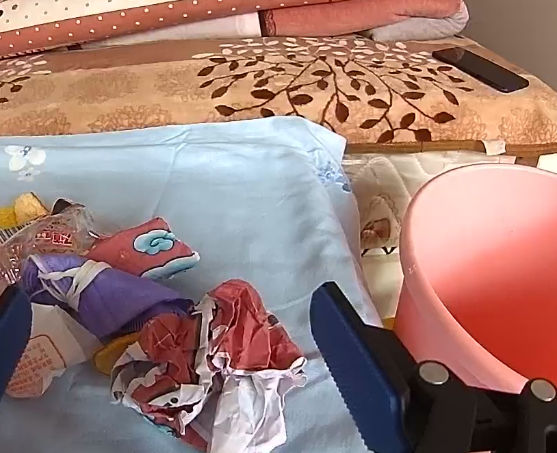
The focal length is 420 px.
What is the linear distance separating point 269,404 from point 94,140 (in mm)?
304

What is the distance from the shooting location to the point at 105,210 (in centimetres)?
30.3

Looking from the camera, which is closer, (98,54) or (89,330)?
(89,330)

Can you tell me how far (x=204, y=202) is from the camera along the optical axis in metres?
0.317

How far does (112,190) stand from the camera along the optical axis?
0.322m

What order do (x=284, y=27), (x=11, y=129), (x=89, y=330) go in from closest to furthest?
1. (x=89, y=330)
2. (x=11, y=129)
3. (x=284, y=27)

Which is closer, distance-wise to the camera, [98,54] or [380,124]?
[380,124]

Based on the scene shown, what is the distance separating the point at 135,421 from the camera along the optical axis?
0.173m

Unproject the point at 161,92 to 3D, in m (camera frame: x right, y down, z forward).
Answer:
(-0.134, -0.157, 0.463)

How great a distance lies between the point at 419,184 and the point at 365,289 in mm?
307

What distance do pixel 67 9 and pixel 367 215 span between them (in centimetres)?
54.7

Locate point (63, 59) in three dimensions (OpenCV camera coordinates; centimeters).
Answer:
(-32.9, -26.1, 56.0)

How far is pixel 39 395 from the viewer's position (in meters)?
0.162

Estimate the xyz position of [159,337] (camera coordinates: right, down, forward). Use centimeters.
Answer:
(-4.6, 4.6, 16.3)

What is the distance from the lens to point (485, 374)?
166 millimetres

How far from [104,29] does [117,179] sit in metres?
0.386

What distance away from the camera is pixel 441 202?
0.969 feet

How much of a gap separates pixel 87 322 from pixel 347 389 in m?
0.146

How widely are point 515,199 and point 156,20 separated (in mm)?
551

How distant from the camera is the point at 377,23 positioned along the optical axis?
637mm

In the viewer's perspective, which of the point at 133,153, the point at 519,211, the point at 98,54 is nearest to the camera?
the point at 519,211

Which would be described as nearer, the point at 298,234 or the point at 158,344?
the point at 158,344

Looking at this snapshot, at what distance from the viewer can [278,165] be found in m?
0.352
